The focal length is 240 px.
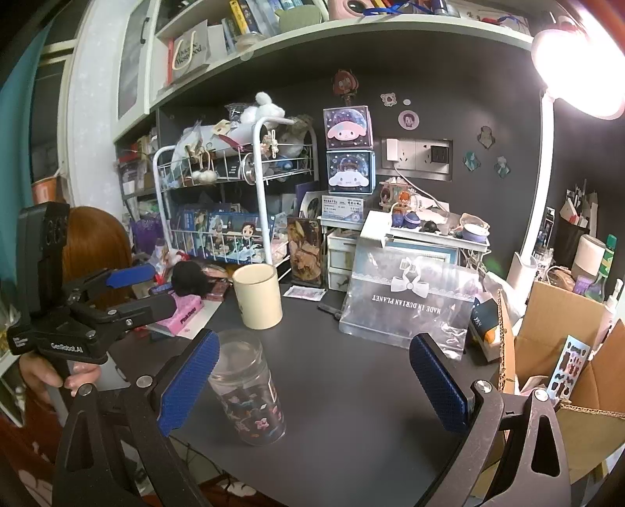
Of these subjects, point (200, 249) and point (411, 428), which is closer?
point (411, 428)

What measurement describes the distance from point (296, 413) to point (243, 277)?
0.25 meters

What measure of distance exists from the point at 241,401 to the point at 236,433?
0.11 metres

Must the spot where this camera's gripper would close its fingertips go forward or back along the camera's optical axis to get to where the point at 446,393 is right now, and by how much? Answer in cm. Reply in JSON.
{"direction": "back", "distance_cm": 5.8}

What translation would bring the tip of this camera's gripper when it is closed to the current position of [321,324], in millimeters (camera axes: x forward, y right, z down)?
(295, 16, 70)

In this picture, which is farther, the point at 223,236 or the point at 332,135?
the point at 223,236

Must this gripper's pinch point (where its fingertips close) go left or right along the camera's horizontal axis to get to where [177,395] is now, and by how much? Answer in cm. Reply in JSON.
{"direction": "left", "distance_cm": 5.0}

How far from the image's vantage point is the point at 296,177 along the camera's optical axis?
624 mm

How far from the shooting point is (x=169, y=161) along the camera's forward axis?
0.53 meters

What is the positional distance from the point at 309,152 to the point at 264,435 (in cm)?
59.0

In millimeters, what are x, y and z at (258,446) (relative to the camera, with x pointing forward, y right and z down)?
(219, -62, 212)

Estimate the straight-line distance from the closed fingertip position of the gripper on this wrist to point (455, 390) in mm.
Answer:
81

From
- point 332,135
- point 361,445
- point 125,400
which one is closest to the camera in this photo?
point 125,400

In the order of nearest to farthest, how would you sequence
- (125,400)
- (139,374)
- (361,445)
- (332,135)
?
1. (125,400)
2. (361,445)
3. (139,374)
4. (332,135)

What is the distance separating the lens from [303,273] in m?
0.54

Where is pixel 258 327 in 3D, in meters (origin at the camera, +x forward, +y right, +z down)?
(0.412, -0.095, 0.110)

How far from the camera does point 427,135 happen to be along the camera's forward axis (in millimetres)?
441

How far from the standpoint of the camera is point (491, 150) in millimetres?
380

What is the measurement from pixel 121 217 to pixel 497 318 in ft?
3.91

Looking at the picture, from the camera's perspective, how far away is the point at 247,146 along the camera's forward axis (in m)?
0.39

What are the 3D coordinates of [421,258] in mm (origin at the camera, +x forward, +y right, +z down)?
(371, 183, -11)

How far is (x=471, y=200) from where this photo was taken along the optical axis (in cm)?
45.2

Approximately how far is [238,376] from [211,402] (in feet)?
0.54

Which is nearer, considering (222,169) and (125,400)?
(125,400)

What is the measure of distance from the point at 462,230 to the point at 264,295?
0.36 metres

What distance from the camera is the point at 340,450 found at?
0.701 ft

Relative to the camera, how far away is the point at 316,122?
0.54m
